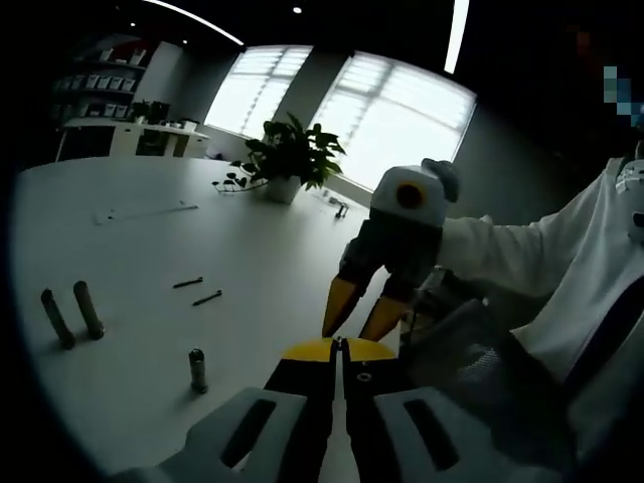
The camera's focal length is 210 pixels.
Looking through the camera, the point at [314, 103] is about 230 centimeters away.
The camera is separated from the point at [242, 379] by 18 centimeters.
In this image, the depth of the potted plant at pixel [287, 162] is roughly 74 centimeters.
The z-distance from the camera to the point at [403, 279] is 17 centimeters.
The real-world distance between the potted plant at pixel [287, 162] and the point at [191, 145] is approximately 263 centimeters.
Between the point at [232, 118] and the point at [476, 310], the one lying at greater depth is the point at [232, 118].
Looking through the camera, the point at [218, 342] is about 20 centimeters away.
